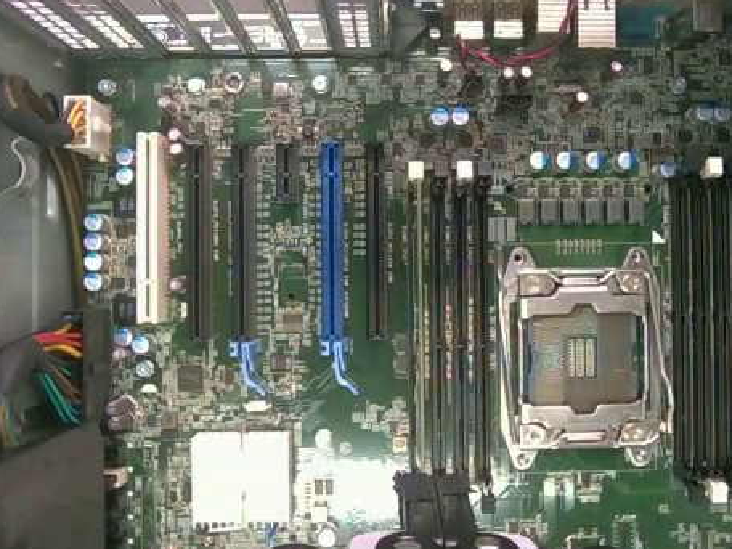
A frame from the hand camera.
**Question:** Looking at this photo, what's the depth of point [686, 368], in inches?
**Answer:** around 11.5 inches

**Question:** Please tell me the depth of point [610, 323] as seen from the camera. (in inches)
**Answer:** around 11.5 inches

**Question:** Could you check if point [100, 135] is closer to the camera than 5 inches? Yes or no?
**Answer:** no

